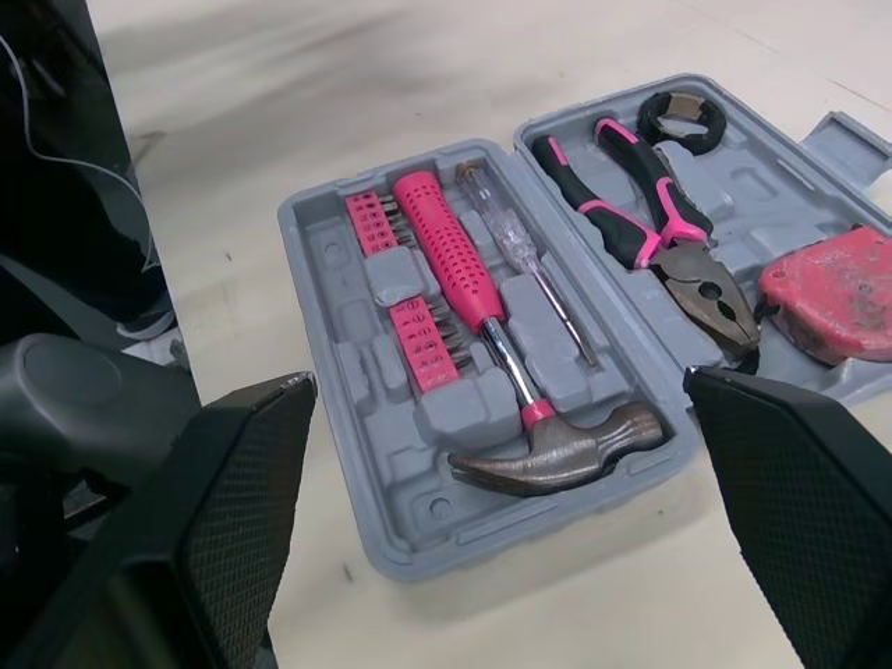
* **the hammer z distance from camera:** 0.194 m
* **the pink perforated handle at (456, 264) width, estimated:** 0.022 m
* **the pink perforated handle at (456, 264) distance to camera:** 0.246 m
* **measured depth of the tool case:** 0.258 m
